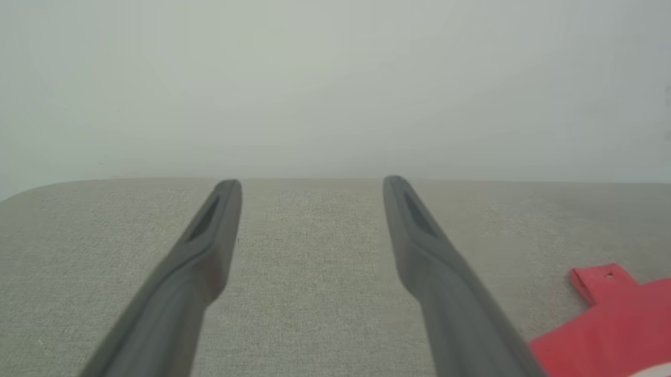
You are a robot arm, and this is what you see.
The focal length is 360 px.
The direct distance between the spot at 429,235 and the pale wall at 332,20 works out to 0.548 m.
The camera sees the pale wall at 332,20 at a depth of 0.554 m.
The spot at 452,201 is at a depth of 0.457 m.
